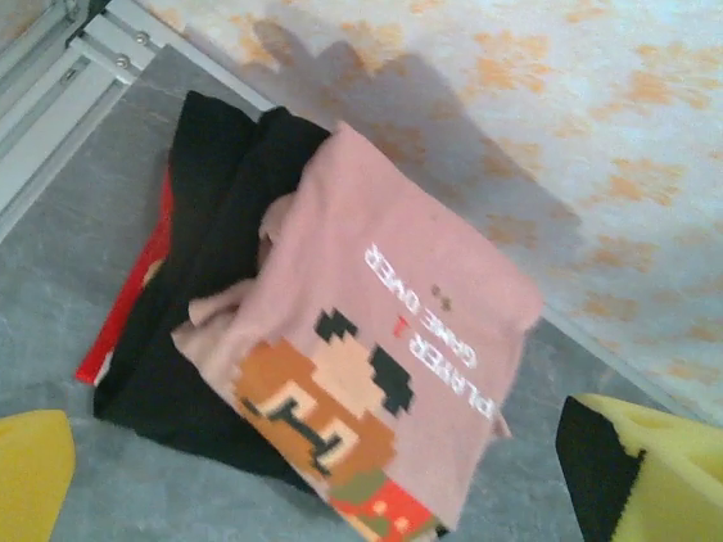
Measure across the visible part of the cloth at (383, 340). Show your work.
Real size ≈ 19.8 cm
Edges: (286, 459), (475, 231)
Size in the image = √((475 - 286)² + (459 - 231)²) = 296 px
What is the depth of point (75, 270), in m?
0.328
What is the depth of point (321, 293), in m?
0.276
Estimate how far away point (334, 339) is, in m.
0.275
